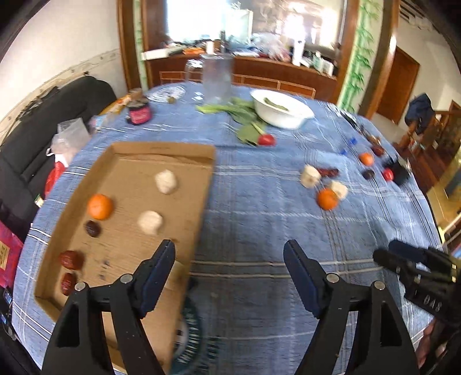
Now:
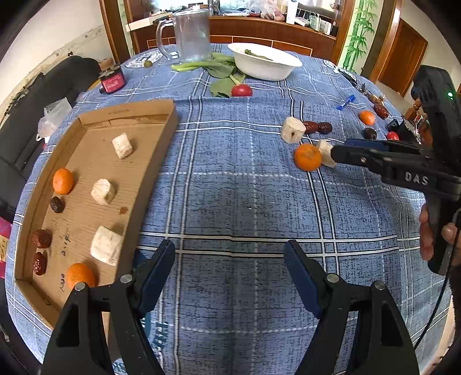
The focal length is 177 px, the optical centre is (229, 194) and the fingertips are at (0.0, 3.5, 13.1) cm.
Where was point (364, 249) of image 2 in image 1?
[368, 267]
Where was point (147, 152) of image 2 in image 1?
[194, 191]
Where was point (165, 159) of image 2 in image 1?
[208, 198]
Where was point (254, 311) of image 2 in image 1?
[291, 318]
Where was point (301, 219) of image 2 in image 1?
[320, 247]
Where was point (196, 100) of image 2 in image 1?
[229, 146]
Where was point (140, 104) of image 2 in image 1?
[181, 145]
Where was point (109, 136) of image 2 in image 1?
[146, 169]
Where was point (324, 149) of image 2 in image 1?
[334, 191]
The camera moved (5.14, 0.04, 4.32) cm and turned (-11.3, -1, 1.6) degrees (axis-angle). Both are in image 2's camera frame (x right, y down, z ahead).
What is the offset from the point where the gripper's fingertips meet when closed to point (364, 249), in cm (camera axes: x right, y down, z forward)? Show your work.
Same point in image 1: (368, 267)
Lens distortion: too large to triangulate
Estimated depth ~ 14.9 cm
Right of the camera ~ 15.1 cm
Down from the camera ~ 6.2 cm
Offset = (right, down, depth) - fingertips = (15.1, 6.2, 14.9) - (0.0, 3.5, 13.1) = (15.1, 2.7, 1.8) cm
Between the fingers? no
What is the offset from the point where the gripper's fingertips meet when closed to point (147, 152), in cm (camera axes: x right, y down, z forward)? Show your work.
Same point in image 1: (194, 191)
Lens distortion: too large to triangulate
Estimated depth ~ 20.4 cm
Right of the camera ~ -10.5 cm
Down from the camera ~ -5.4 cm
Offset = (right, down, depth) - fingertips = (-10.5, -5.4, 20.4) - (0.0, 3.5, 13.1) = (-10.5, -8.9, 7.3) cm
Between the fingers? no
